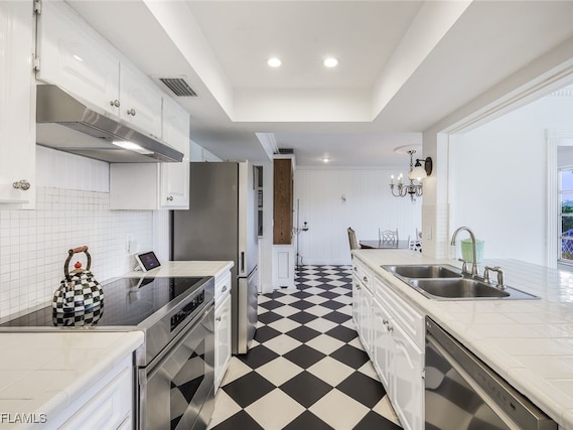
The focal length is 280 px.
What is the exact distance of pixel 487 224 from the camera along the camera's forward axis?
2.51 metres

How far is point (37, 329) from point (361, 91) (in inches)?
99.7

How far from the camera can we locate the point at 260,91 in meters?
2.44

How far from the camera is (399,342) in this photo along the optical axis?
5.12 feet

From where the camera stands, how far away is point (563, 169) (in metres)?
3.07

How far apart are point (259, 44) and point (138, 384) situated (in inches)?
73.9

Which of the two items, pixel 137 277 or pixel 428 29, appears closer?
pixel 428 29

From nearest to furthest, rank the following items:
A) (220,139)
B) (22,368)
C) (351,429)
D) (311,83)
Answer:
(22,368) → (351,429) → (311,83) → (220,139)

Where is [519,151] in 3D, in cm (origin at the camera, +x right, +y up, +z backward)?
(219, 60, -251)

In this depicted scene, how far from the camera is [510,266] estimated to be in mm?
2053

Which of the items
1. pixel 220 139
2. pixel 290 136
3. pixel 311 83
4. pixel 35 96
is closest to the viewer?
pixel 35 96

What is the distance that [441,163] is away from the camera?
2.47m

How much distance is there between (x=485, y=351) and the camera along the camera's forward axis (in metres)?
0.84

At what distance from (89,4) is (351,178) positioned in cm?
597

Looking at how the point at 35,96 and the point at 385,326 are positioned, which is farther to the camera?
the point at 385,326

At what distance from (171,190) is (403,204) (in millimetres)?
5821

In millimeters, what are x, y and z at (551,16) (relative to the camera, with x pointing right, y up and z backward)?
(1050, 786, -1051)

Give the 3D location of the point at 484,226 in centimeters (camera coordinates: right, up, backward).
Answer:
(186, -10, -251)

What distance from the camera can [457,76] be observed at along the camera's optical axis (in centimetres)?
155

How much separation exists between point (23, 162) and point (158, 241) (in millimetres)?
1583

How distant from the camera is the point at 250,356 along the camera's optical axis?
2.49 meters

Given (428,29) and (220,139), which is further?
(220,139)

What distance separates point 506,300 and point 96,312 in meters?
1.85
